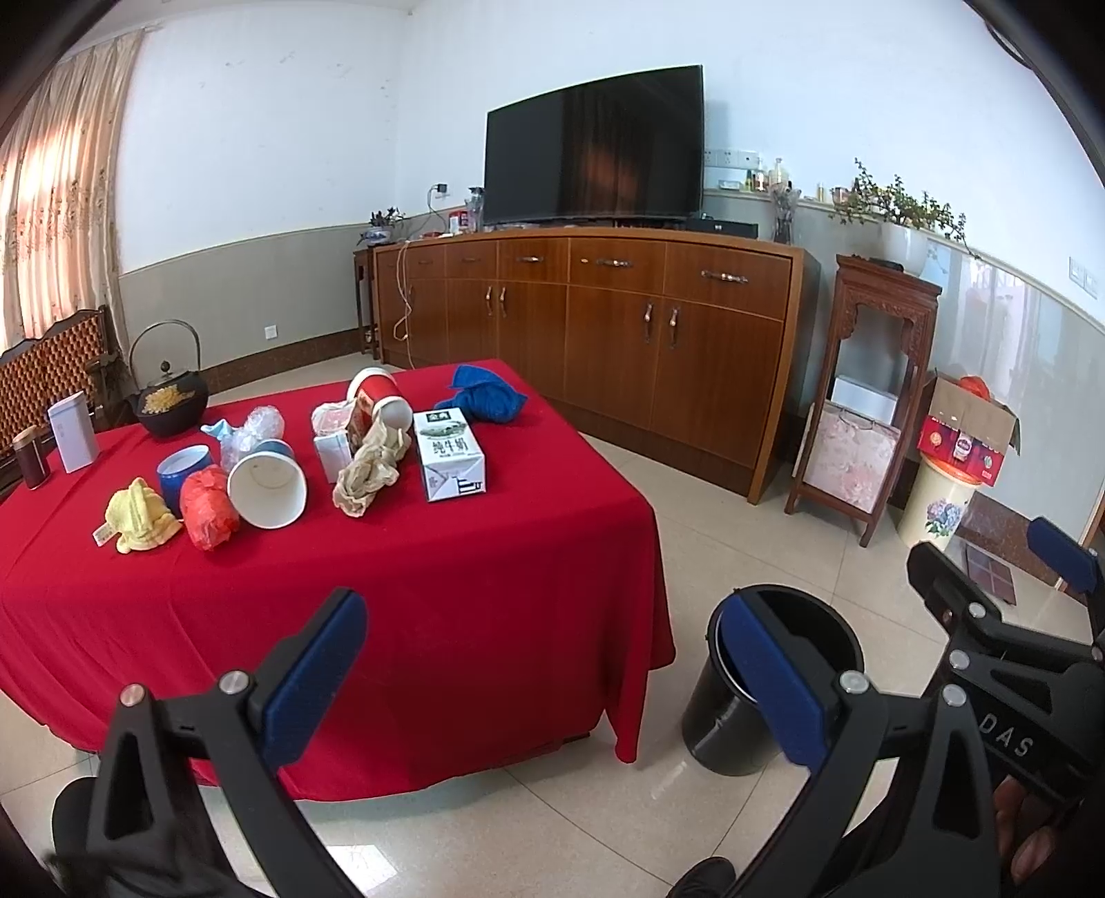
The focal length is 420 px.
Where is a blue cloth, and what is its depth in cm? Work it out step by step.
Pixel: (485, 396)
Edge pixels: (450, 385), (521, 410)
Size in pixels = √((521 - 450)² + (410 - 385)²) = 75 px
Actual size ≈ 9.1 cm
Depth = focal length × actual size / size in pixels = 420 × 9.1 / 75 = 51.0 cm
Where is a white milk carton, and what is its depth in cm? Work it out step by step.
Pixel: (451, 461)
Edge pixels: (420, 458), (480, 447)
Size in pixels = √((480 - 420)² + (458 - 447)²) = 61 px
Actual size ≈ 5.3 cm
Depth = focal length × actual size / size in pixels = 420 × 5.3 / 61 = 36.5 cm
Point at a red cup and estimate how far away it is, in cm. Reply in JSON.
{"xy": [378, 399], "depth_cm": 45.2}
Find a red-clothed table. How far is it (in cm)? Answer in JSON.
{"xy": [429, 581], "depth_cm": 31.6}
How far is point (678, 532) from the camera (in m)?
1.064
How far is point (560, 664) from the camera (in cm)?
41.4
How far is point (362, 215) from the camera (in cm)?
240.1
